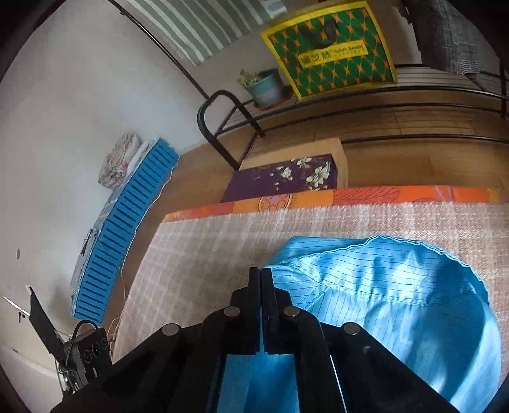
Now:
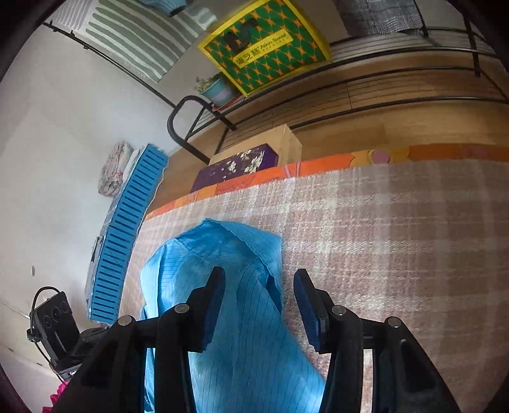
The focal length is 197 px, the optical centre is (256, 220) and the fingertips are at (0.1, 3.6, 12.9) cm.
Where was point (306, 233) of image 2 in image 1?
[476, 262]
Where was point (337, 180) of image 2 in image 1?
[487, 213]
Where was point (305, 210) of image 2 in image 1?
[472, 238]
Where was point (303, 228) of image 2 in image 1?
[474, 256]
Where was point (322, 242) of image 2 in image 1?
[488, 269]
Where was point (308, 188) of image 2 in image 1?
[467, 216]
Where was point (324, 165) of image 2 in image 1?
[473, 196]
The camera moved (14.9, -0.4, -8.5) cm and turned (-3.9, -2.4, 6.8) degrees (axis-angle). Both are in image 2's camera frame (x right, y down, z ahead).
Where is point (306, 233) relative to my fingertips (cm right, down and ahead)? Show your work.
In image 1: (476, 262)
Lens distortion: too large to triangulate
Estimated depth ≈ 15.3 cm
Right of the camera = (x - centre x) × depth / focal length = (306 - 256) × 15.3 / 197 = 3.9 cm
Down from the camera = (y - centre y) × depth / focal length = (233 - 220) × 15.3 / 197 = 1.0 cm
From the fingertips = (right, down, depth) - fingertips = (3.9, 1.0, 15.3) - (0.1, 3.6, 12.9) = (3.8, -2.6, 2.4) cm
Between the fingers? no
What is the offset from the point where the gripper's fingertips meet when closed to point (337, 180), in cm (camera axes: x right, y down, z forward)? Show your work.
In image 1: (487, 213)
Lens distortion: too large to triangulate
Estimated depth ≈ 15.4 cm
Right of the camera ≈ 6.9 cm
Down from the camera ≈ -3.4 cm
From the fingertips = (right, down, depth) - fingertips = (6.9, -3.4, 15.4) - (0.1, 3.6, 12.9) = (6.8, -7.0, 2.5) cm
Between the fingers? no
